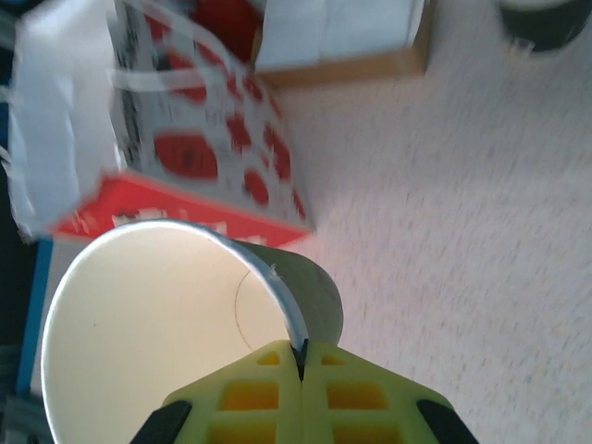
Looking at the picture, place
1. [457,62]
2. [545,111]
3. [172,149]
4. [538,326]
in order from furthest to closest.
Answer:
[457,62]
[545,111]
[538,326]
[172,149]

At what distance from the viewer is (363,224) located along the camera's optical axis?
40.5 cm

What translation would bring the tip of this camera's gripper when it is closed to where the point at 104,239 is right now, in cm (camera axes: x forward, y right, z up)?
(1.4, -5.8, 3.1)

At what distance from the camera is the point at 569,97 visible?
0.33m

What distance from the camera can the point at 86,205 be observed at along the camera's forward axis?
248 mm

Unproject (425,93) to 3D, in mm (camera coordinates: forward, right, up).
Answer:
(395, 140, 144)

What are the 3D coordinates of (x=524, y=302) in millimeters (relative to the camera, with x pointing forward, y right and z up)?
(317, 201, -68)

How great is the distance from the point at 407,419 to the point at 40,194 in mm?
321

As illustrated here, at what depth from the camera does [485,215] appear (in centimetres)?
34.5

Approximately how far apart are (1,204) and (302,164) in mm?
661

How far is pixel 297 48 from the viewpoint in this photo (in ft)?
1.41

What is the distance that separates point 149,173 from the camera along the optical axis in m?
0.24

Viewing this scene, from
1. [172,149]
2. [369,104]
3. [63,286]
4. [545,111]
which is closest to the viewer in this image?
[63,286]

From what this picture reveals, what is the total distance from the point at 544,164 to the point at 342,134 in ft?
0.69

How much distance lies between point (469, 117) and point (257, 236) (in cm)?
25.1

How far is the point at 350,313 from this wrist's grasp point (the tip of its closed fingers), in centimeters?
31.3

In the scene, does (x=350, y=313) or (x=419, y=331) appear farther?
(x=350, y=313)

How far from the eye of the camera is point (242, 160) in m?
0.34

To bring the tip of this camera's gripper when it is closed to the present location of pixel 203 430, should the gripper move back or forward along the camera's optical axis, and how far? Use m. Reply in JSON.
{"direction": "back", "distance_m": 0.036}

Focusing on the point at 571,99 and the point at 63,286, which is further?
the point at 571,99

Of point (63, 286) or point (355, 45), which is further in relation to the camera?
point (355, 45)

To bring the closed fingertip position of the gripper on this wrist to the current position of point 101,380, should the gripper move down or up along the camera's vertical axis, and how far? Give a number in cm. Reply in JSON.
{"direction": "down", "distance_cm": 1.9}

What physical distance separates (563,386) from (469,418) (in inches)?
3.21

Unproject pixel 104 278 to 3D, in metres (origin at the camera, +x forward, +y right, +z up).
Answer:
(0.120, -0.064, -0.018)

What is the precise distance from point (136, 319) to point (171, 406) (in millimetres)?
85

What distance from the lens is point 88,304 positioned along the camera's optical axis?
11.9 centimetres

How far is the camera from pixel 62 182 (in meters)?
0.30
